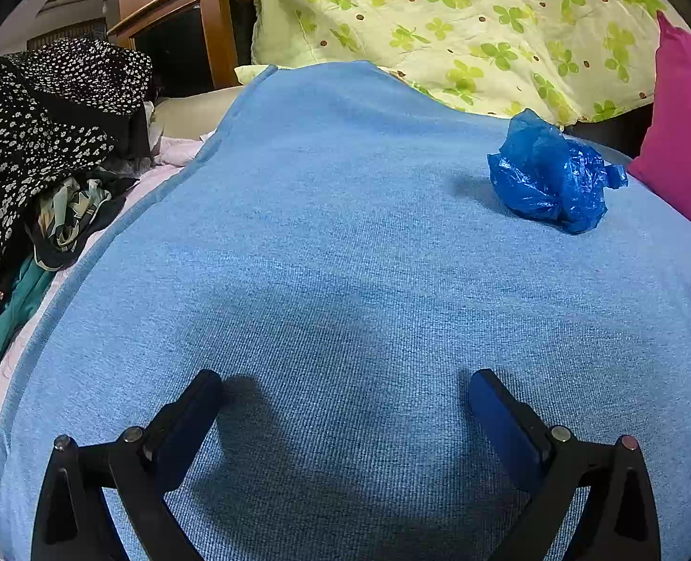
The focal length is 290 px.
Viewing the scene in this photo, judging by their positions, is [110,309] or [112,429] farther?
[110,309]

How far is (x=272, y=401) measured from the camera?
0.104 metres

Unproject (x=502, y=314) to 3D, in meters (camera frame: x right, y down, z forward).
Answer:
(0.076, 0.016, 0.126)

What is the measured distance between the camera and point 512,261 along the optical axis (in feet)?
0.495

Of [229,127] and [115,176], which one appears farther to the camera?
[229,127]

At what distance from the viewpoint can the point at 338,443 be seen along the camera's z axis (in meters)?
0.091

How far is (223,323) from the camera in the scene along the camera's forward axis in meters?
0.134

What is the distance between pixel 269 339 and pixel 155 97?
0.717 meters

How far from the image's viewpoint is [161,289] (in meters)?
0.155

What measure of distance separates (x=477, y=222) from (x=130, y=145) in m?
0.511

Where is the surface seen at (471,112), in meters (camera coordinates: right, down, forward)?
(0.272, -0.366, 0.509)

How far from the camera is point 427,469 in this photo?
81 mm

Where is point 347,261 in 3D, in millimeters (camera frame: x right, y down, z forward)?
(1, -11, 160)

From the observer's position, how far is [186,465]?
0.066 metres

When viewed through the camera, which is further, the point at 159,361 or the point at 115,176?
the point at 115,176

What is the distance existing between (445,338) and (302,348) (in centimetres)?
6.2

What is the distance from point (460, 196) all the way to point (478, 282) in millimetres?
93

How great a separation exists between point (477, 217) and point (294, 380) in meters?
0.159

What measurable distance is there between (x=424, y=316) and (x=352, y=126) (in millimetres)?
299

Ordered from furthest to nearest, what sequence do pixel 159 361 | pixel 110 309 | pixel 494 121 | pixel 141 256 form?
pixel 494 121 > pixel 141 256 > pixel 110 309 > pixel 159 361

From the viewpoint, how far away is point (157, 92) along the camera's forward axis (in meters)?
0.477

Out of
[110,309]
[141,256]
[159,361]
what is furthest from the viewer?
[141,256]

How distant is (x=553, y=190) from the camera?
0.148m
